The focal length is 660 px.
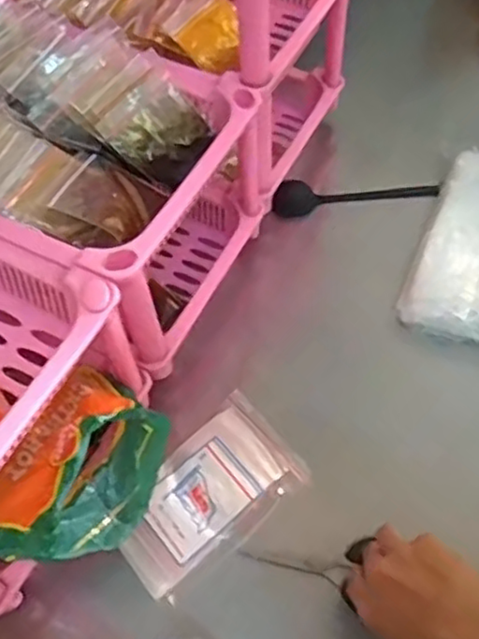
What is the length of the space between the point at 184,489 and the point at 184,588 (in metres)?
0.070

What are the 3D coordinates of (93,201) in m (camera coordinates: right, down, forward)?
(-0.108, -0.089, 0.498)

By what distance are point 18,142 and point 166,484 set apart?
0.290 meters

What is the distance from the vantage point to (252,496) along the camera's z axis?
54.1 cm

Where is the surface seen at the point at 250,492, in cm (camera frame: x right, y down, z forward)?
(1.0, 13.6, 54.2)

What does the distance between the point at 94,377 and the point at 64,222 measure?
0.126 meters

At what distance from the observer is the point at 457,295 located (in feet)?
1.969

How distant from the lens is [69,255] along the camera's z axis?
1.510 ft

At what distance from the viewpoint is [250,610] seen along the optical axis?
0.515 metres

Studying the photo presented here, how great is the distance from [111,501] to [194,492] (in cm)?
7.2

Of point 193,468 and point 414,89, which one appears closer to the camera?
point 193,468

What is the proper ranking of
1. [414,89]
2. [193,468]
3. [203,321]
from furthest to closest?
[414,89] → [203,321] → [193,468]

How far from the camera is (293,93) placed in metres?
0.742

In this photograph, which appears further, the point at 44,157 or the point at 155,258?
the point at 155,258

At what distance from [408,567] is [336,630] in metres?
0.122

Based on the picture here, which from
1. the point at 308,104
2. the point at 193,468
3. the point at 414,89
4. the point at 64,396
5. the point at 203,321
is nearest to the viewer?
the point at 64,396

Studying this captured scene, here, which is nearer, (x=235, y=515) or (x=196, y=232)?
(x=235, y=515)

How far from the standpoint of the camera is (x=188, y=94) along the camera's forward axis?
53.9cm

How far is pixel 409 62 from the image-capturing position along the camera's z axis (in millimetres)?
1092

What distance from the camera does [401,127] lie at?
1.202 meters

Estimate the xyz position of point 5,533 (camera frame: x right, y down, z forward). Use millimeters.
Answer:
(-150, 137, 455)

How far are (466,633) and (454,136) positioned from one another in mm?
945

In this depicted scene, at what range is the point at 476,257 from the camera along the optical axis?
0.631 metres
